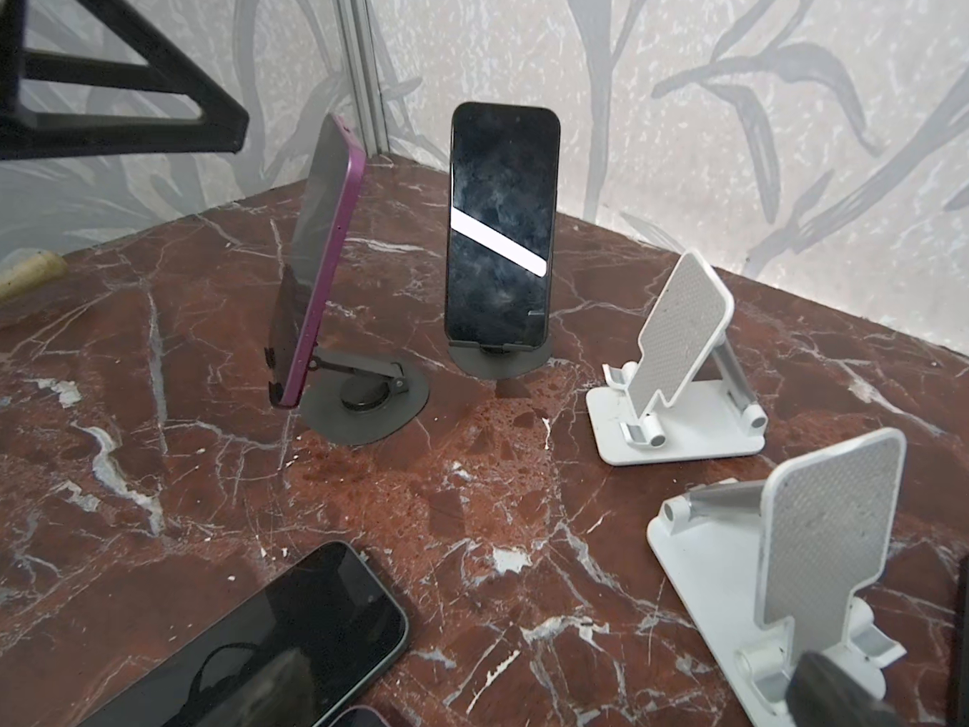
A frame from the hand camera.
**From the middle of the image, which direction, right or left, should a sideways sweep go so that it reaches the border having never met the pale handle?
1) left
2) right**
2

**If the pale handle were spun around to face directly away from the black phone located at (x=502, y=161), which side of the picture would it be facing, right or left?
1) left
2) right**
1

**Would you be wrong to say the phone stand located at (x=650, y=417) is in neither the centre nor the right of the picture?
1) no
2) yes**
2

